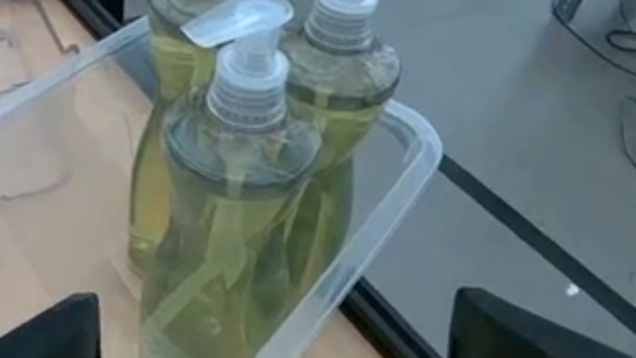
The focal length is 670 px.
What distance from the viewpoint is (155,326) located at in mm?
312

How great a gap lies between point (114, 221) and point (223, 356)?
19.0 centimetres

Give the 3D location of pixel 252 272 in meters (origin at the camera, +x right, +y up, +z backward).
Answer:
(-0.029, -0.040, -0.281)

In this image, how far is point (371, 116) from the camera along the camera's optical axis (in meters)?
0.30

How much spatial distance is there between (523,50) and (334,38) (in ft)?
7.66

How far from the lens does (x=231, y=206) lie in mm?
245

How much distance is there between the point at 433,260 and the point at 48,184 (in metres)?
1.28

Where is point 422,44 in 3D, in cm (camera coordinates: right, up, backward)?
(34.9, 46.5, -240.4)

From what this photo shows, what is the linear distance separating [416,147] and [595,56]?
240.3cm

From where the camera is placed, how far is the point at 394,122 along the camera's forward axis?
0.35 m

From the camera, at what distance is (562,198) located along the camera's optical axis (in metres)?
1.91

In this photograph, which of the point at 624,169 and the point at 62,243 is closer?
the point at 62,243

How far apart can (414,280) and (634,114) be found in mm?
1128

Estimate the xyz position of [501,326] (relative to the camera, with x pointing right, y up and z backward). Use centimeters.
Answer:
(2.4, -2.0, -9.5)

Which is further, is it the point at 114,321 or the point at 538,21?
the point at 538,21

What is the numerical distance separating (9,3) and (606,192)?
1.75m

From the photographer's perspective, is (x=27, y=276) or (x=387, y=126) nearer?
(x=387, y=126)

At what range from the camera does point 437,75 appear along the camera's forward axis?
2273 millimetres

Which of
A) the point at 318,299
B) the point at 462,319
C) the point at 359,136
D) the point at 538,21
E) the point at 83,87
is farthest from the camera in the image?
the point at 538,21

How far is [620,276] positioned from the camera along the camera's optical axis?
173.6cm

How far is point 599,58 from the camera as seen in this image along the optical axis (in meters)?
2.52

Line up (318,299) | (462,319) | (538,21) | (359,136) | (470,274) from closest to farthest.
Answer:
(462,319) < (318,299) < (359,136) < (470,274) < (538,21)

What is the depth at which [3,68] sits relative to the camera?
1.810 ft
